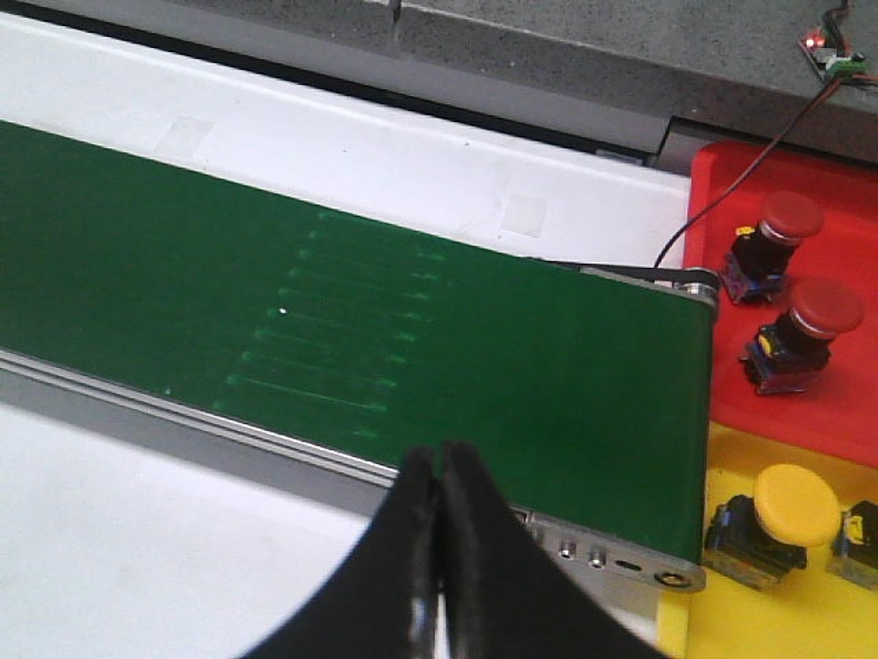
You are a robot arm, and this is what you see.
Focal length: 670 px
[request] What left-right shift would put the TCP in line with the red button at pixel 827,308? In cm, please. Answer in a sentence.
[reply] The arm's lateral step to align the jaws with the red button at pixel 827,308 is 20.9 centimeters to the right.
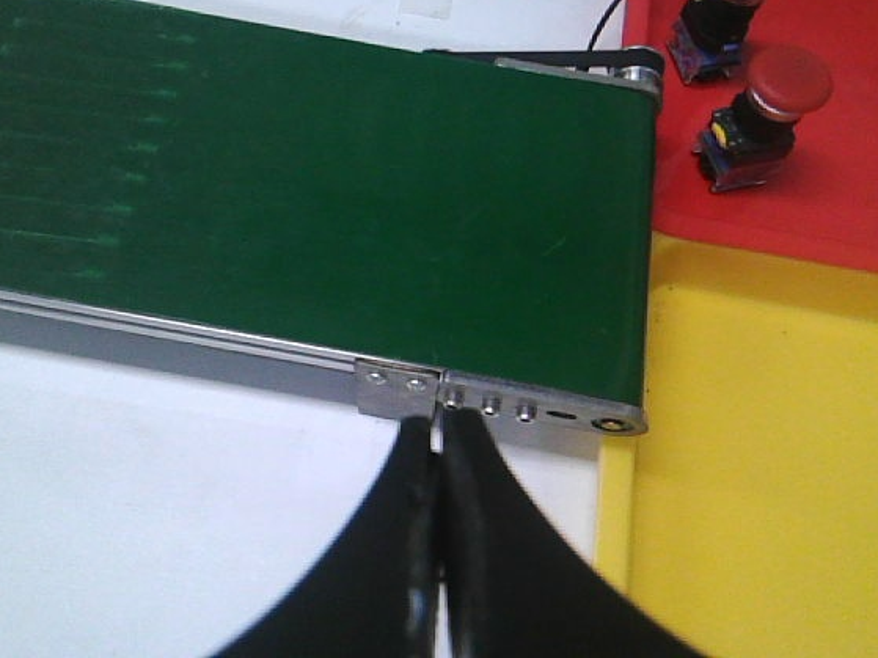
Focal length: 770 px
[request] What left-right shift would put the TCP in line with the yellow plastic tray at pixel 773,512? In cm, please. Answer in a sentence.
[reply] The arm's lateral step to align the jaws with the yellow plastic tray at pixel 773,512 is 14.5 centimeters to the right.
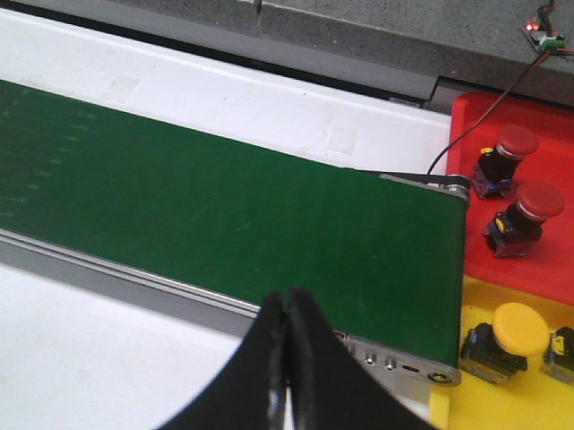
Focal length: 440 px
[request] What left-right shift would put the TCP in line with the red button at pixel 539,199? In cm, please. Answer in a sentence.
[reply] The arm's lateral step to align the jaws with the red button at pixel 539,199 is 20.8 centimeters to the right.
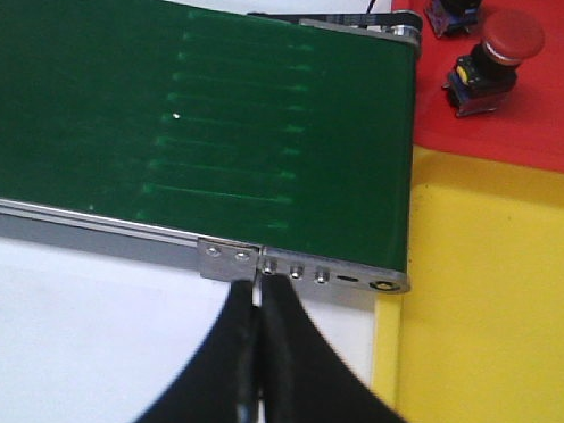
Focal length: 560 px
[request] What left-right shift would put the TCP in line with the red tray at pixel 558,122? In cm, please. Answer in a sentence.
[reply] The arm's lateral step to align the jaws with the red tray at pixel 558,122 is 21.9 centimeters to the right.
